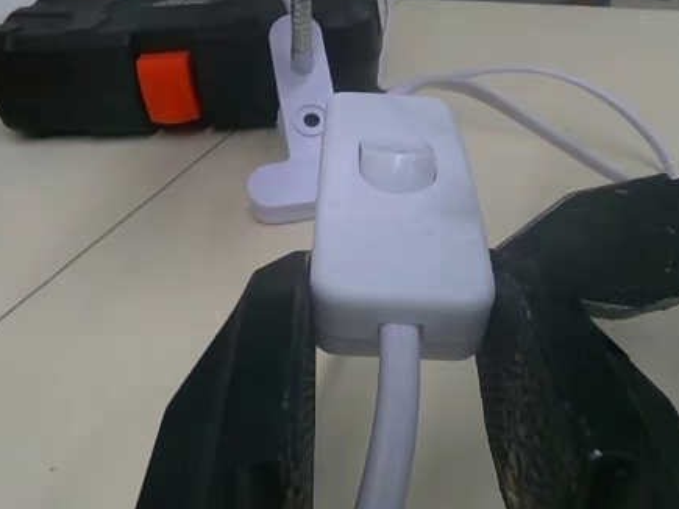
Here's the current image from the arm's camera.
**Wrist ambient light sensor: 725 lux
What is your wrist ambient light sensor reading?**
My wrist ambient light sensor reads 725 lux.

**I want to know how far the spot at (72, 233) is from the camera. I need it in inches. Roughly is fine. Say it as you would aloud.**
twelve inches

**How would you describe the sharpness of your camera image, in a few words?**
Slightly soft and low-resolution

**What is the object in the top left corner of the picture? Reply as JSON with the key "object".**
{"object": "black case with an orange latch"}

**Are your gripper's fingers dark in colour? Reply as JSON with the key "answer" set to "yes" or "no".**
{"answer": "yes"}

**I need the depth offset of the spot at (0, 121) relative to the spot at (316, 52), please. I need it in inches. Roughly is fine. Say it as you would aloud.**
five inches

